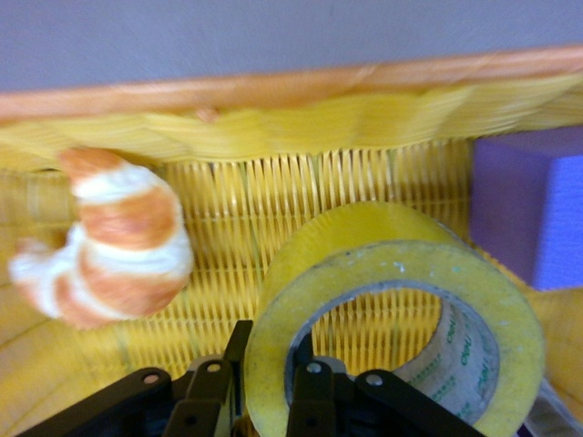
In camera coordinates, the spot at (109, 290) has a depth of 16.6 centimetres.
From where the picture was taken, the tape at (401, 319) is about 23.1 centimetres away.
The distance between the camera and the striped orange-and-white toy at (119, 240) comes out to 16.1 centimetres.
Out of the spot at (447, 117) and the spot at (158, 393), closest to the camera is the spot at (158, 393).
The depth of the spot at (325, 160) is 19.9 centimetres.
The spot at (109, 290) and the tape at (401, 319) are 17.3 centimetres apart.
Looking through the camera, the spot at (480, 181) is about 19.2 centimetres away.
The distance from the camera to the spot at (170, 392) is 11.1 centimetres.
